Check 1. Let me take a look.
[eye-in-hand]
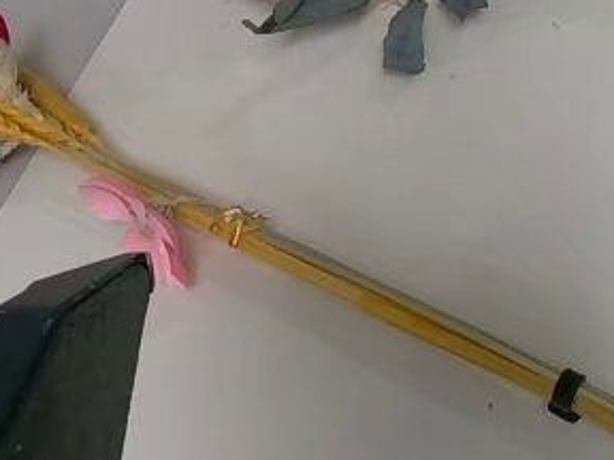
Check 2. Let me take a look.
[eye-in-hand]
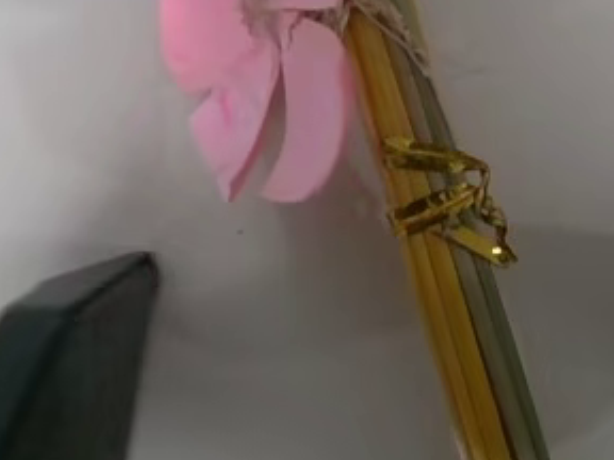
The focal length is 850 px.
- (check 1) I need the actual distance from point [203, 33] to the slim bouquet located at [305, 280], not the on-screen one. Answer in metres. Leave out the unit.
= 0.110
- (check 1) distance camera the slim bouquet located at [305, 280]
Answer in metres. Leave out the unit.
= 0.258
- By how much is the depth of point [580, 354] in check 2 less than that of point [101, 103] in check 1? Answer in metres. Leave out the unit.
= 0.215
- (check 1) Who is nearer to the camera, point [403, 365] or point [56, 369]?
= point [56, 369]
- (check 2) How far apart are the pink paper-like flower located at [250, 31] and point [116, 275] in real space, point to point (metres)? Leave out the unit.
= 0.032
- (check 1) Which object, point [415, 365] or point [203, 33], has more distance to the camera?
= point [203, 33]
